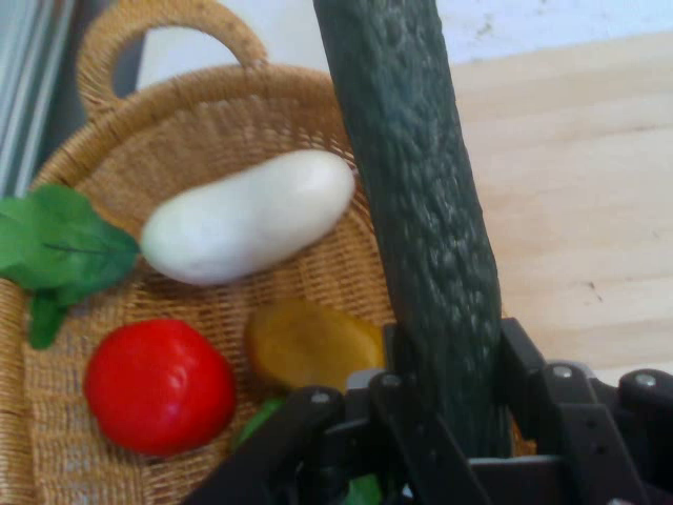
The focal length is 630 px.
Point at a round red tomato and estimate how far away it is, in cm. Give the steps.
Location: (159, 387)
Edge pixels: (90, 405), (231, 369)
Apparent size = √((231 - 90)² + (405 - 369)²) = 146 px
True size ≈ 7.3 cm
Distance = focal length × true size / apparent size = 630 × 7.3 / 146 = 31.5 cm
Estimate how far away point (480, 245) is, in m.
0.163
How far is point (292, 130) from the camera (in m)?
0.407
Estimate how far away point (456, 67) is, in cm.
43.5
